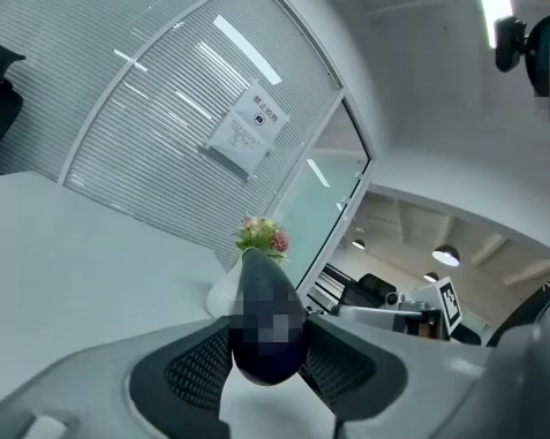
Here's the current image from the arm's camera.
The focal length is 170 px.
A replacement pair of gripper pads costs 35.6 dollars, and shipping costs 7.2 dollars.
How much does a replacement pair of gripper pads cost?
A replacement pair of gripper pads costs 35.6 dollars.
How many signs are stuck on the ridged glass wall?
One
Please compute the straight-line distance between the eggplant at 268,330 and the spot at 323,145. In centimetres, please.
~177.1 cm
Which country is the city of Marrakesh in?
Morocco
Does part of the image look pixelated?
Yes, a patch near the gripper
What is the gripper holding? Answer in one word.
Eggplant
